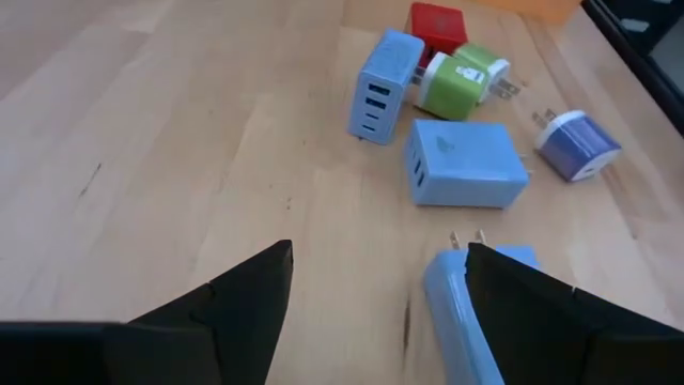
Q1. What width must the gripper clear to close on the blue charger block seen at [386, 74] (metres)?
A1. 0.027 m wide.

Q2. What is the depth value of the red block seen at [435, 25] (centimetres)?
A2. That's 27.0 cm.

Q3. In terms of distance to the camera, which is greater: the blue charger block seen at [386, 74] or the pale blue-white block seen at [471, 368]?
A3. The blue charger block is the more distant one.

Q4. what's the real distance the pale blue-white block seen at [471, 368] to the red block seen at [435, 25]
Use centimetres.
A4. 24.7 cm or so.

